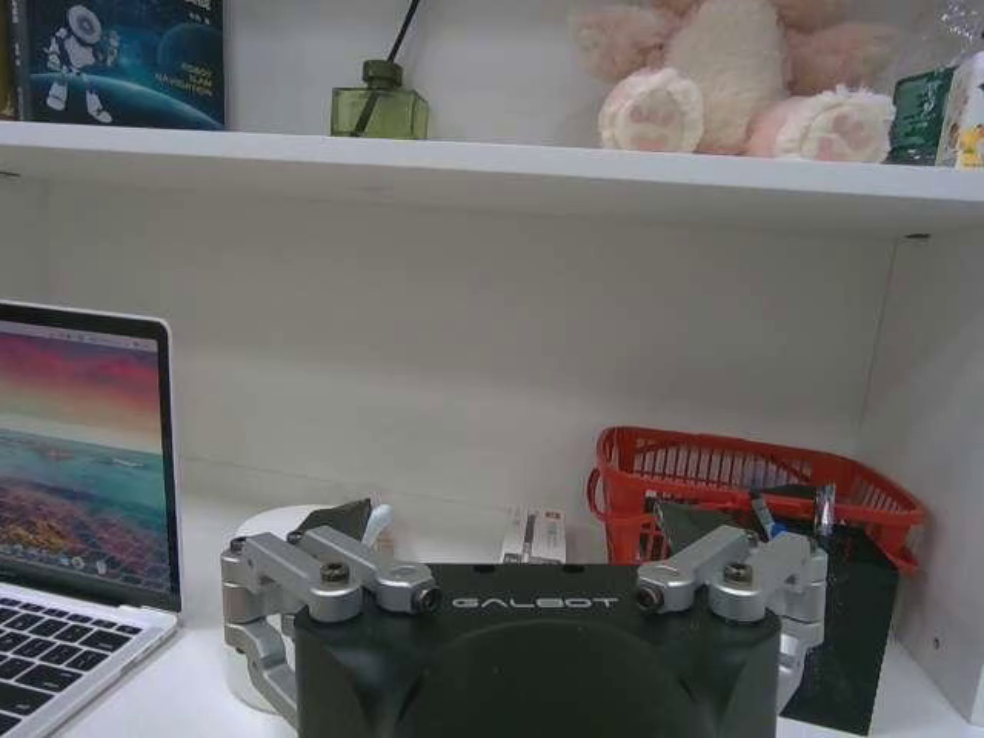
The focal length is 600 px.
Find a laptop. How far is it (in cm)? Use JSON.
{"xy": [89, 568], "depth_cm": 41.8}
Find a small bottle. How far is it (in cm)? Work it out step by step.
Pixel: (380, 108)
Endpoints: (332, 97), (425, 101)
Apparent size = sqrt((425 - 332)**2 + (101 - 97)**2) = 93 px
Actual size ~ 9.8 cm
Distance from the camera = focal length * actual size / apparent size = 600 * 9.8 / 93 = 63.2 cm
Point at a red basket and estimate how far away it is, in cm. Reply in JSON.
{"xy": [709, 472], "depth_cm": 62.2}
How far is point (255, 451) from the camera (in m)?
0.738
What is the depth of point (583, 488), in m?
0.664
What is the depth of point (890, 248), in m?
0.571
